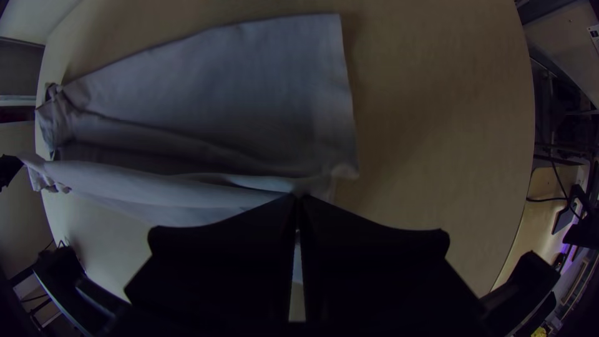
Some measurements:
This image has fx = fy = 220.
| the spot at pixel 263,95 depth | 16.6 cm |
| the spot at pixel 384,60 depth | 17.4 cm |
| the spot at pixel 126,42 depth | 19.4 cm |
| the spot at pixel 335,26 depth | 16.4 cm |
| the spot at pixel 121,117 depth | 19.7 cm |
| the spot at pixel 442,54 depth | 16.7 cm |
